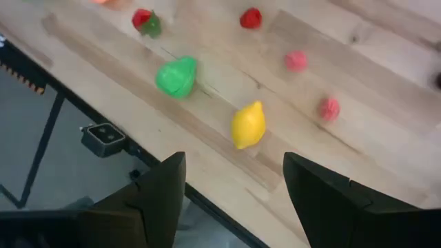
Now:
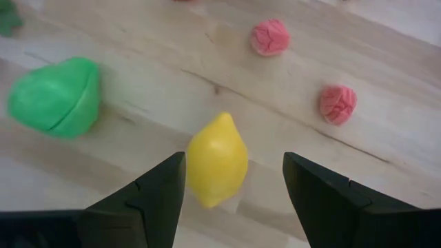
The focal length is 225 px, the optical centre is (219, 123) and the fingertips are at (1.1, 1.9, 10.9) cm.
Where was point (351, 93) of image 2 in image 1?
[337, 103]
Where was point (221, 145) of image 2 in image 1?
[251, 118]
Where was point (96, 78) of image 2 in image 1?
[195, 68]
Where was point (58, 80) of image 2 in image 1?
[178, 69]
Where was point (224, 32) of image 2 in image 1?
[270, 52]
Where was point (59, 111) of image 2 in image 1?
[177, 85]
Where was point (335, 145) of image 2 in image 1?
[324, 133]
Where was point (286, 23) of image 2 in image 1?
[310, 52]
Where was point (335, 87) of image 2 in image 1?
[327, 99]
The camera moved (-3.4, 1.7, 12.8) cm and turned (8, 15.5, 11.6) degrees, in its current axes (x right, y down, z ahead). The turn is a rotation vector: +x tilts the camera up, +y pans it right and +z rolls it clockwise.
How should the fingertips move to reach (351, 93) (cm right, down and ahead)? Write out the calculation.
Match in image 1: (337, 103)
Lens distortion: small
Without the rotation = (337, 103) rotated by (-8, -15.5, -11.6) degrees = (265, 120)
Parallax in x = 265 − 351 = -86 px
Pixels from centre = 265 − 219 = 46 px
Depth = (focal length × move right − pixels from centre × move ahead) / parallax = (225 × (-3.4) − 46 × 12.8) / (-86) = (-765 − 588.8) / (-86) = -1353.8 / (-86) = 15.7 cm
Right of the camera = (x − centre x) × depth / focal length = (351 − 219) × 15.7 / 225 = 9.2 cm
Down from the camera = (y − centre y) × depth / focal length = (93 − 123) × 15.7 / 225 = -2.1 cm
From the fingertips = (right, down, depth) − fingertips = (9.2, -2.1, 15.7) − (1.1, 1.9, 10.9) = (8.1, -4.0, 4.8) cm
Between the fingers? no
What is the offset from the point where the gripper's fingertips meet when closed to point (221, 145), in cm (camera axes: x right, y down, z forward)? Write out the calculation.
Match in image 1: (251, 118)
Lens distortion: small
Without the rotation = (251, 118) rotated by (-8, -15.5, -11.6) degrees = (192, 149)
Parallax in x = 192 − 221 = -29 px
Pixels from centre = 192 − 219 = -27 px
Depth = (focal length × move right − pixels from centre × move ahead) / parallax = (225 × (-3.4) − (-27) × 12.8) / (-29) = (-765 − (-345.6)) / (-29) = -419.4 / (-29) = 14.5 cm
Right of the camera = (x − centre x) × depth / focal length = (221 − 219) × 14.5 / 225 = 0.1 cm
Down from the camera = (y − centre y) × depth / focal length = (145 − 123) × 14.5 / 225 = 1.4 cm
From the fingertips = (right, down, depth) − fingertips = (0.1, 1.4, 14.5) − (1.1, 1.9, 10.9) = (-1.0, -0.5, 3.6) cm
Between the fingers? no
